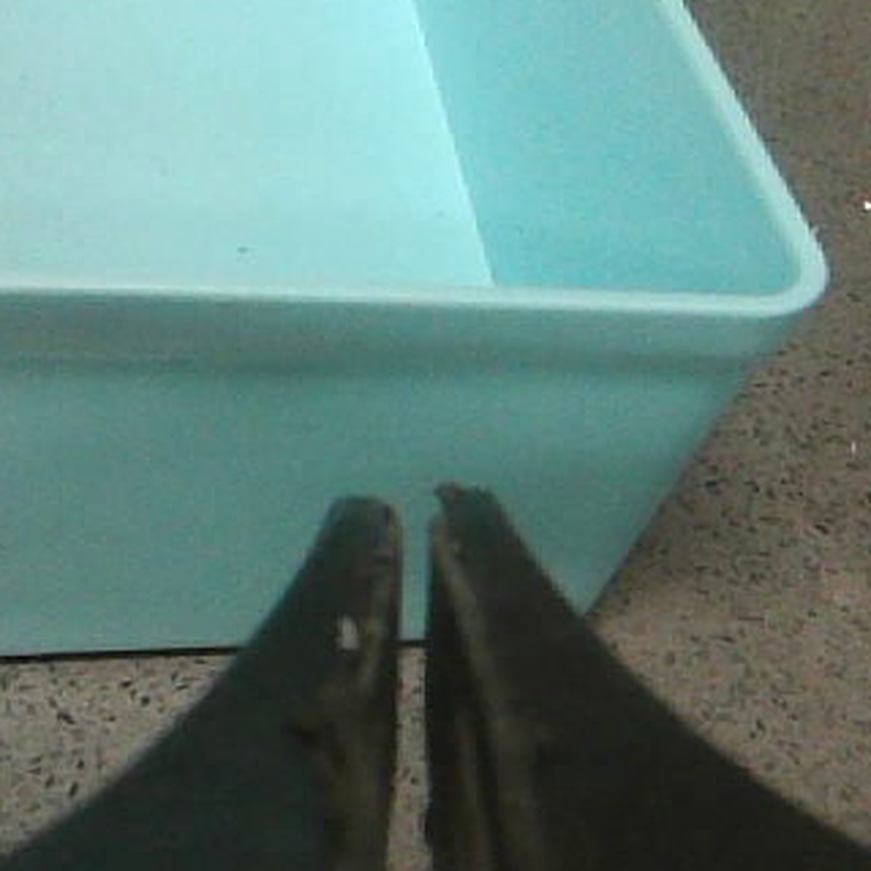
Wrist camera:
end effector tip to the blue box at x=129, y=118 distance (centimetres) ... 26
